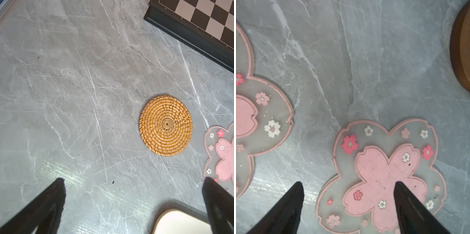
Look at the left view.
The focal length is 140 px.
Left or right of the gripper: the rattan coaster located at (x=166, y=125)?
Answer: right
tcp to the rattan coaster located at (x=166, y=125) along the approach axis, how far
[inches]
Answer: ~6.4 inches
